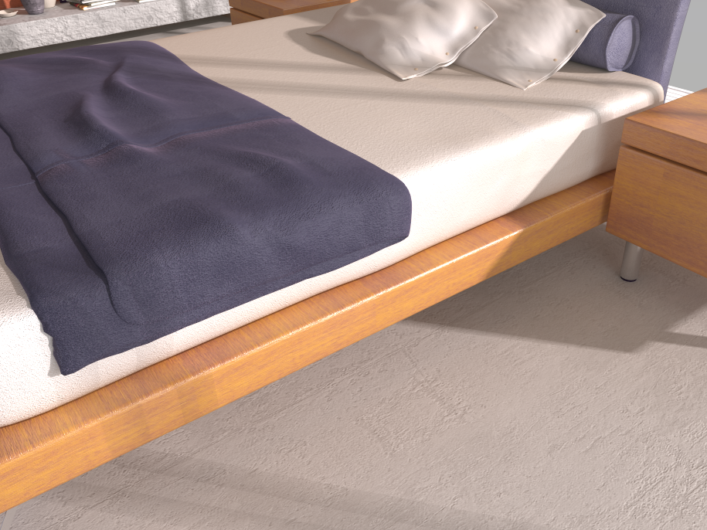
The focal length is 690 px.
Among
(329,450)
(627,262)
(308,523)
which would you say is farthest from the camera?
(627,262)

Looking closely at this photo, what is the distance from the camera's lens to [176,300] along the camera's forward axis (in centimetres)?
144

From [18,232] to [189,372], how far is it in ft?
1.58

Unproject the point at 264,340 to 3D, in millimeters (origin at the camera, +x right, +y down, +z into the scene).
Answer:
(-207, 176, 1609)

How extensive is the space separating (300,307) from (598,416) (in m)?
0.82

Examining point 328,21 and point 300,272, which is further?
point 328,21

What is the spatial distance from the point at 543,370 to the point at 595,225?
1.90ft

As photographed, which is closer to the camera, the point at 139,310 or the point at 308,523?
the point at 139,310

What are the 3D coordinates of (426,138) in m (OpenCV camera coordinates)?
(0.21, -0.36, 1.93)

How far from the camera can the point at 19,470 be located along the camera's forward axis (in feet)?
4.47

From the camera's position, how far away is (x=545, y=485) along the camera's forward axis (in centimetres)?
159

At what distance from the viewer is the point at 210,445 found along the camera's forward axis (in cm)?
175

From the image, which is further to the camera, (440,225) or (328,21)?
(328,21)

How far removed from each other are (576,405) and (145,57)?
1998 mm

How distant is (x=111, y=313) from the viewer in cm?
138

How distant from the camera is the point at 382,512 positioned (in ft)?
5.10

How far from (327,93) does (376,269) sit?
2.55 feet

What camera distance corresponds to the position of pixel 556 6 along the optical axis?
7.79 feet

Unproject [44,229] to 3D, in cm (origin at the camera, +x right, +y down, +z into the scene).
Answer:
(-68, -8, 153)

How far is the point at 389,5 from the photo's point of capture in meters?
2.64

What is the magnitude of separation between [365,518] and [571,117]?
129 centimetres

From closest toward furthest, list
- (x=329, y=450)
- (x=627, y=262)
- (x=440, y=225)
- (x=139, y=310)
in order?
1. (x=139, y=310)
2. (x=329, y=450)
3. (x=440, y=225)
4. (x=627, y=262)

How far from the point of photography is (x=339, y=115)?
2.10 meters
